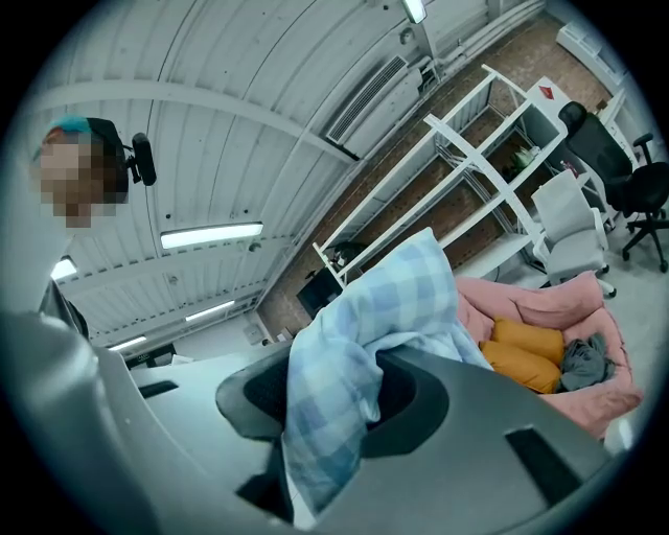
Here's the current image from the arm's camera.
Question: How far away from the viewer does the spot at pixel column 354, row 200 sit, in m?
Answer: About 2.546 m

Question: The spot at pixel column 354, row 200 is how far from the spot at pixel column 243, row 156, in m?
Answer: About 1.774 m

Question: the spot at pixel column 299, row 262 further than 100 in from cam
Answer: Yes

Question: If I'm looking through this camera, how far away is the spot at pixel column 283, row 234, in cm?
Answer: About 338.1 cm

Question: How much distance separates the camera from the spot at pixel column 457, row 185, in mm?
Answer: About 1638 mm

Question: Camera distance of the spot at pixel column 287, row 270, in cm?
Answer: About 404.8 cm

